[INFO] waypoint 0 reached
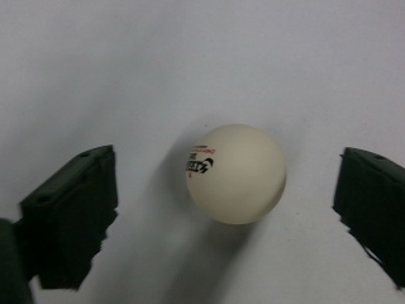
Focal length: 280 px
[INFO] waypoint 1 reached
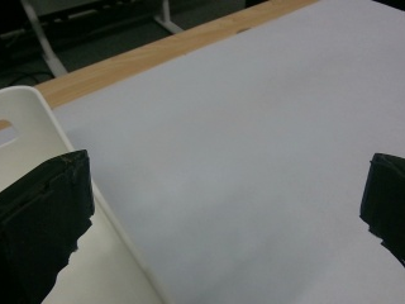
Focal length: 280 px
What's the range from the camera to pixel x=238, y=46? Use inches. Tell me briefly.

Somewhere near 16.7 inches.

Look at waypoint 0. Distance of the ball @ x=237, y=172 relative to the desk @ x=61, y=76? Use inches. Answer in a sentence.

I'd say 3.8 inches.

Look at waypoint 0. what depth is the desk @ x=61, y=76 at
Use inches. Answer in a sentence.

It's about 5.1 inches away.

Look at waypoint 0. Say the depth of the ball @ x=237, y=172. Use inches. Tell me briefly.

About 3.7 inches.

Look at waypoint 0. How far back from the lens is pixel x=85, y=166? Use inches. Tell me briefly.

Close to 3.2 inches.

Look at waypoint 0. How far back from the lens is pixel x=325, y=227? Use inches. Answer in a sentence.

Pixel x=325, y=227 sits about 5.3 inches away.

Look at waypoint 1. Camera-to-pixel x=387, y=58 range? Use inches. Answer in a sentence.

It's 15.7 inches away.

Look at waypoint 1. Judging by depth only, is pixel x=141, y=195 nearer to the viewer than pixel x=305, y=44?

yes

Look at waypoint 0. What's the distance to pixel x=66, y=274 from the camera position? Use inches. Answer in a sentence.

I'd estimate 2.7 inches.

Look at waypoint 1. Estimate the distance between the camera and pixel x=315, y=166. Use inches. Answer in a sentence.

It's about 10.6 inches away.

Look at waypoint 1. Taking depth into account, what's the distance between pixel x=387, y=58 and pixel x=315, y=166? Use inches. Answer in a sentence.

It comes to 9.9 inches.

